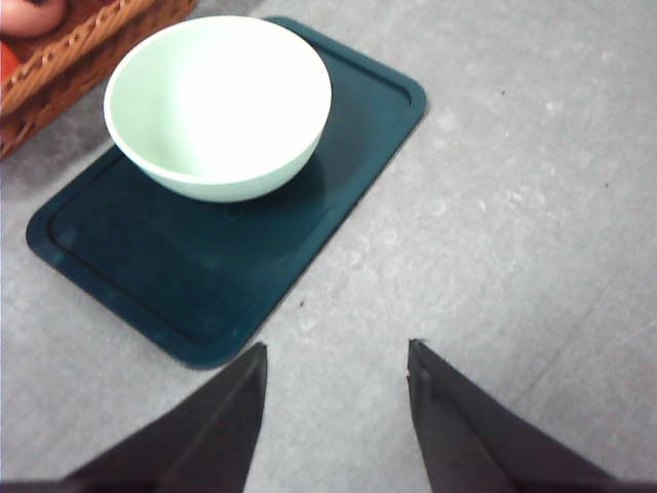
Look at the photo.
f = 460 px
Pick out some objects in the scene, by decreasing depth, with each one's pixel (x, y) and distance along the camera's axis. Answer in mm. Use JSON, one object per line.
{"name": "light green bowl", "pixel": [225, 108], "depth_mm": 334}
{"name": "red fruit", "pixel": [8, 60], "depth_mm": 300}
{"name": "dark green tray", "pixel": [197, 278], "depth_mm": 290}
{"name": "brown wicker basket", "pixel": [60, 67], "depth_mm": 282}

